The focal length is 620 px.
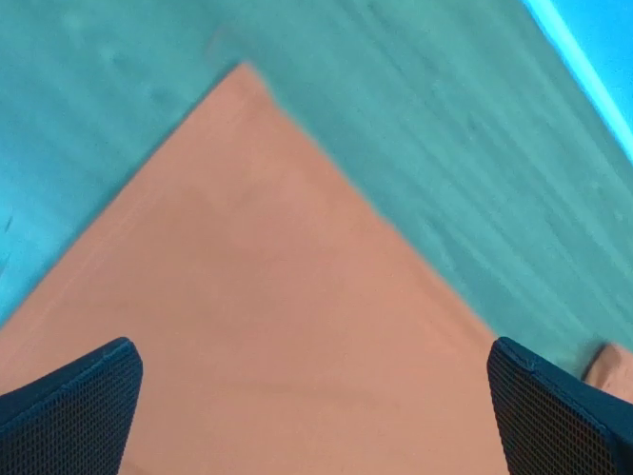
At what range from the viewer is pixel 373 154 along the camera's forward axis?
0.44 metres

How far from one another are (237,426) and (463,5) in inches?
14.53

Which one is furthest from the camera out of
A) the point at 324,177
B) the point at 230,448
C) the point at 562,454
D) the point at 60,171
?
the point at 324,177

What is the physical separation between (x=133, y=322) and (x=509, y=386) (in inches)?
9.73

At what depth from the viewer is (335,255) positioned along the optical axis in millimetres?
409

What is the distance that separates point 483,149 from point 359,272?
0.529 feet

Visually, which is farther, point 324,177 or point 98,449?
point 324,177

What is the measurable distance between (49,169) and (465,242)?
0.975ft

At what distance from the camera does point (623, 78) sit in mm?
580

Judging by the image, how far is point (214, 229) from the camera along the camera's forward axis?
0.36 meters

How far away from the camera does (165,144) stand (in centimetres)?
35.6

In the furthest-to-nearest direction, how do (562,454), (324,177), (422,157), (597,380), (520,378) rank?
(597,380) > (422,157) > (324,177) > (520,378) > (562,454)

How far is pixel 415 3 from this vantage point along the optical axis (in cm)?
47.5

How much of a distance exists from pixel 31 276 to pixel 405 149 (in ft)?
0.86

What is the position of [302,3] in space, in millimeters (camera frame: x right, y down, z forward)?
(-9, -154, 419)

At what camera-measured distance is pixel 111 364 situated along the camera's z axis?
0.13 meters

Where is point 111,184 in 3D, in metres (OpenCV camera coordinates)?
(-0.109, -0.028, 0.337)

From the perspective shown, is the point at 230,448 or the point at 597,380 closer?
the point at 230,448

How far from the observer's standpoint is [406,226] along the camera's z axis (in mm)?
444

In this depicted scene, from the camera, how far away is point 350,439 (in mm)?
398

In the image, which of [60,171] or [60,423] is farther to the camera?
[60,171]

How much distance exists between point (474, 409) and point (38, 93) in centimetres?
35.9

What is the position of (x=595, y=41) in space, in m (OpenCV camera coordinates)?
(0.255, -0.179, 0.567)
